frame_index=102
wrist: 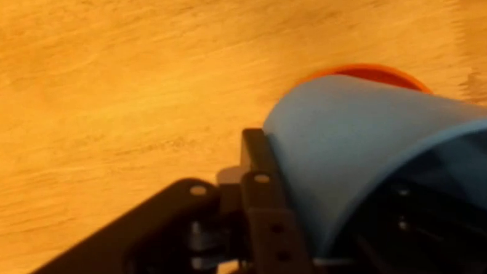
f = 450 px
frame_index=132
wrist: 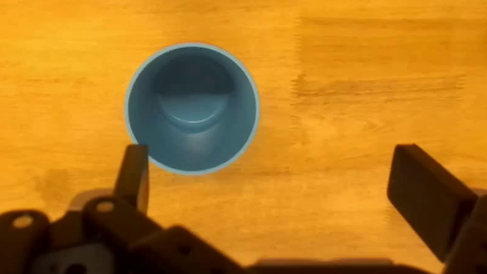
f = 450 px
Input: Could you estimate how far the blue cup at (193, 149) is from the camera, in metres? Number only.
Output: 0.334
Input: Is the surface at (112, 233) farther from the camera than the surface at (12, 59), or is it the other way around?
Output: surface at (12, 59)
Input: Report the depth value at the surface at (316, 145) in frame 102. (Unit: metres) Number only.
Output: 0.136
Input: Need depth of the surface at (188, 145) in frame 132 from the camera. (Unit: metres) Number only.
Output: 0.343
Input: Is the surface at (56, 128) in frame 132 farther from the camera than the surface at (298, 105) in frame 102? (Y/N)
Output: Y
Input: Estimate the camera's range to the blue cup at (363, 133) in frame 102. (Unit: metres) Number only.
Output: 0.123
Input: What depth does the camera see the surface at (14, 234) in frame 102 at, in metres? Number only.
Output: 0.318
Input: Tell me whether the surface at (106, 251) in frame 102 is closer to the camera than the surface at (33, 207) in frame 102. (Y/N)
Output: Y
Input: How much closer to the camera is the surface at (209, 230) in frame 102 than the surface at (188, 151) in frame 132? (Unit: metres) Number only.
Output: 0.210
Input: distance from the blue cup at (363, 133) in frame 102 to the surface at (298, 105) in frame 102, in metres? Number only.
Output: 0.045
